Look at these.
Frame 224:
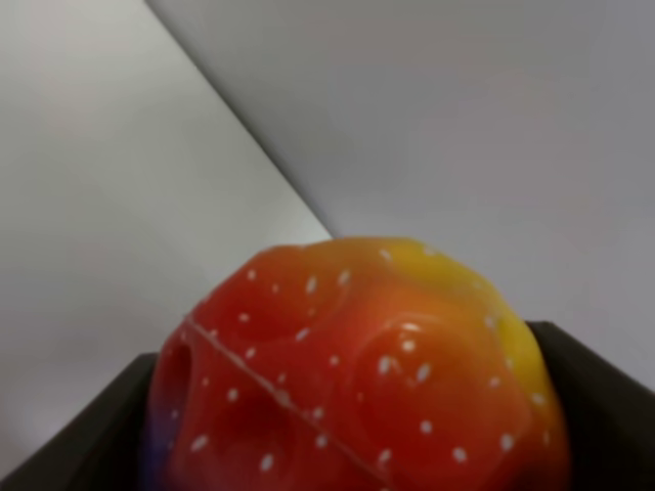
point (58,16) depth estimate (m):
0.20
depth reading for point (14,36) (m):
0.19
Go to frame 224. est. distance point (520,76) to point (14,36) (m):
0.15
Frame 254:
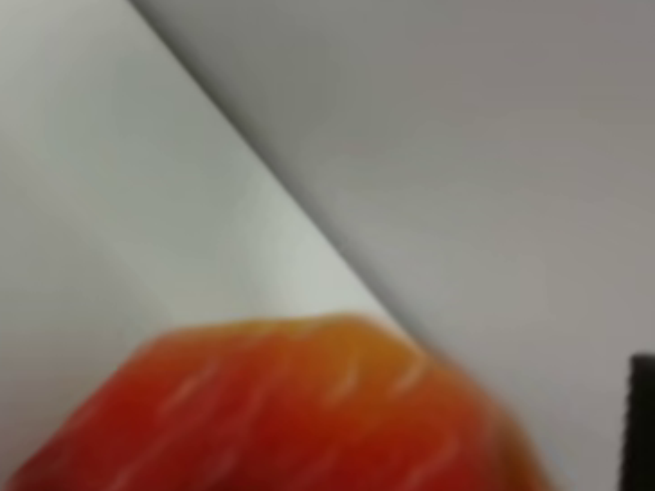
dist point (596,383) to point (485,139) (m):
0.07
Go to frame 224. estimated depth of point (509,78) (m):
0.19
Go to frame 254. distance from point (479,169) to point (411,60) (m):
0.03
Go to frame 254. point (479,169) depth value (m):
0.24
